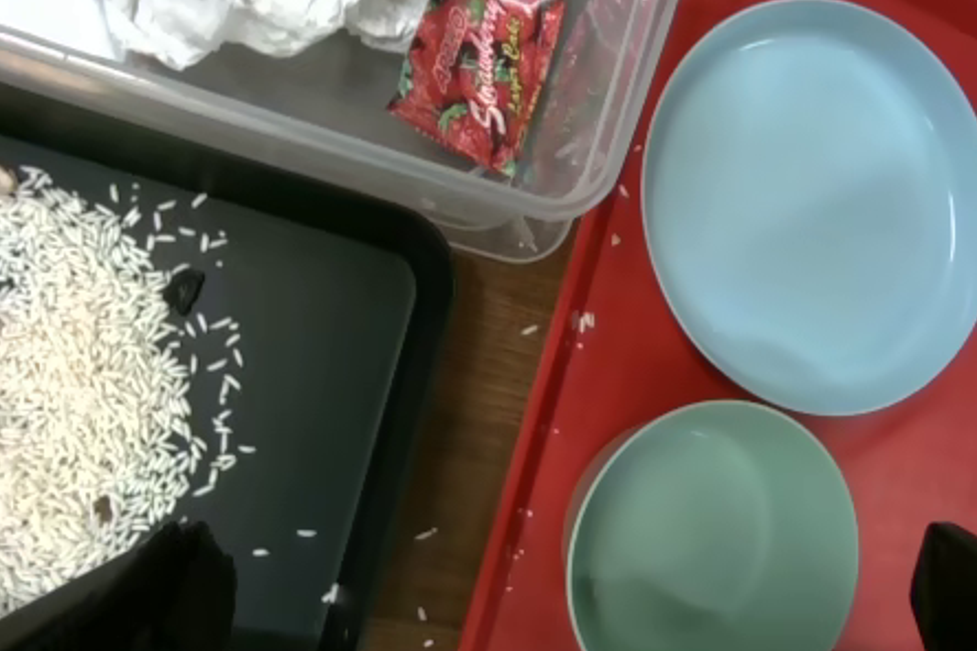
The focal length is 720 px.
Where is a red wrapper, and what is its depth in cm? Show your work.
Location: (487, 34)
Opposite edges: (428, 12), (552, 53)
Size in the image = sqrt((552 - 428)^2 + (53 - 12)^2) = 131 px
Physical size ≈ 5.0 cm
Distance = focal length * physical size / size in the image = 720 * 5.0 / 131 = 27.5 cm
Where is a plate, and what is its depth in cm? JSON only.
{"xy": [819, 205], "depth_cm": 33.1}
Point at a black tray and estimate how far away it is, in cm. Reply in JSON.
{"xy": [335, 282], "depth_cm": 26.8}
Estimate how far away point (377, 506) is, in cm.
26.2
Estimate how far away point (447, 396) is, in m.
0.281
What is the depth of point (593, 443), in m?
0.295
